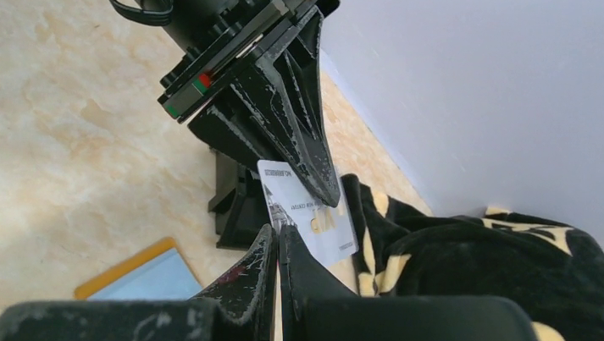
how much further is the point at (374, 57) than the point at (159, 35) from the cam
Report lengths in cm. about 20.3 cm
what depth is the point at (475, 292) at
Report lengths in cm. about 46.7 cm
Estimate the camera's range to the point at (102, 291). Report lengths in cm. about 32.0 cm
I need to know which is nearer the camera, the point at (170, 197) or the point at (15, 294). the point at (15, 294)
